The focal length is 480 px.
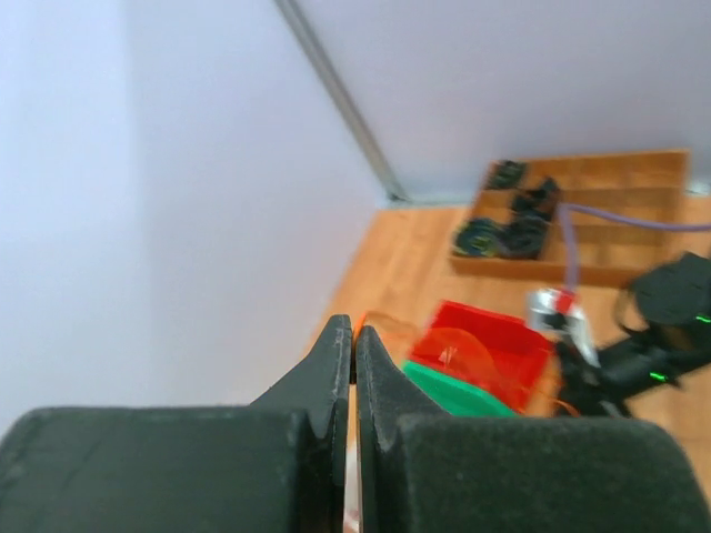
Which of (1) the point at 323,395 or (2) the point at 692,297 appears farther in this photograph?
(2) the point at 692,297

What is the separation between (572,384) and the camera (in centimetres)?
46.1

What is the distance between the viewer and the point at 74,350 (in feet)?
2.108

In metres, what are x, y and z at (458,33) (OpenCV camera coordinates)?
(0.176, -0.398, 0.820)

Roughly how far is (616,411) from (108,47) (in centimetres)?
77.2

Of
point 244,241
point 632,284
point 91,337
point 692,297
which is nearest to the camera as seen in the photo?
point 692,297

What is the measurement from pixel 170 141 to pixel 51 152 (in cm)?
17.2

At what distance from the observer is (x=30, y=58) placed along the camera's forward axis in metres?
0.593

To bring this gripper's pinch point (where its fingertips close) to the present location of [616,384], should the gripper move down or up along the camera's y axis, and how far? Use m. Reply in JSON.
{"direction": "down", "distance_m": 0.090}

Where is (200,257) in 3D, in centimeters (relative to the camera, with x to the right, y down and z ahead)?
(-25.5, -1.5, 79.0)

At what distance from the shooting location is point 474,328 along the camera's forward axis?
0.777 meters

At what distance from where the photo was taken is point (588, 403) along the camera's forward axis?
465mm

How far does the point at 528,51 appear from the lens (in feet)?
2.601

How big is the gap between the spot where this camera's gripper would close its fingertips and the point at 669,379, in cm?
40.5

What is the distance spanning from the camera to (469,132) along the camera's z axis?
97.5 cm

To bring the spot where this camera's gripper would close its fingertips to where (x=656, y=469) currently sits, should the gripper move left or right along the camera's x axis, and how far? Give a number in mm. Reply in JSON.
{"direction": "right", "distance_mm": 21}

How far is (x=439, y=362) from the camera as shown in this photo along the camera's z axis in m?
0.798

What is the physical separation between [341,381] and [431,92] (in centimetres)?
93.0

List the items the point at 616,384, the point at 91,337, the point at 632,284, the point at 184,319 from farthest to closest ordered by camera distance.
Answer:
the point at 184,319
the point at 91,337
the point at 616,384
the point at 632,284

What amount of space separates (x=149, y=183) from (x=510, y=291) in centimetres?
61.3

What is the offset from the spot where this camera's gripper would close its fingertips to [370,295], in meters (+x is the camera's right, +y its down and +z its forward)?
(0.031, 0.041, 0.840)

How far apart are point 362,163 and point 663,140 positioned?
1.949 ft

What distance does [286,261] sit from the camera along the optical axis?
0.940m

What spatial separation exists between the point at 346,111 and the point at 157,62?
16.77 inches

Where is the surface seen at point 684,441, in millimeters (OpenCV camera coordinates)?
(400, 213, 573)

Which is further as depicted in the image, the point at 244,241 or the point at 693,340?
the point at 244,241

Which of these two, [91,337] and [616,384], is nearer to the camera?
[616,384]
